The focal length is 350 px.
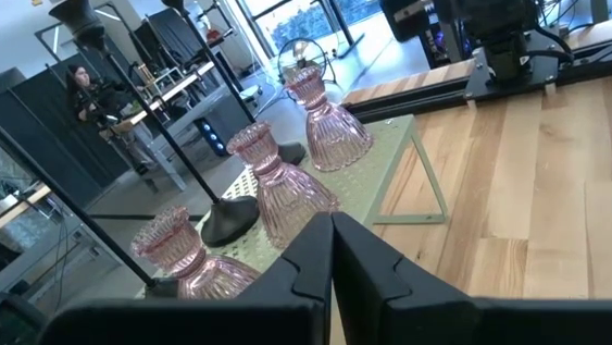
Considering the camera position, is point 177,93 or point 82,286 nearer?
point 82,286

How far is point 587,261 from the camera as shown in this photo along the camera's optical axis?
12.32 inches

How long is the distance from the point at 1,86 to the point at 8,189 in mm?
2198

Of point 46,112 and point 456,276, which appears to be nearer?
point 456,276

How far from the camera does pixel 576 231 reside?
1.117 ft

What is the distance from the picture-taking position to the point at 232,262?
240 millimetres

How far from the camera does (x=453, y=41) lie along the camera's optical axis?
6.375 feet

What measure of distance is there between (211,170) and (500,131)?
3.425 m

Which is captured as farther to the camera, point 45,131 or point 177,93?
point 45,131

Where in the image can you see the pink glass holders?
[324, 127]

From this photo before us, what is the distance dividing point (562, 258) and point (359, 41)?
4958 millimetres

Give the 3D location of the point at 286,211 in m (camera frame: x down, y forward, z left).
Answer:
(0.033, 0.295, 0.017)

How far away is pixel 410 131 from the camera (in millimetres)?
371

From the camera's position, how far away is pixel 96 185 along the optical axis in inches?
184.13

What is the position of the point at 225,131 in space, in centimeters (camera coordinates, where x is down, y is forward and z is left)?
(-43.7, 370.9, 85.2)

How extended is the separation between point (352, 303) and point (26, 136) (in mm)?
5453

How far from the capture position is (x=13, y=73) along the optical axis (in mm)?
4128

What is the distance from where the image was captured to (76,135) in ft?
14.957
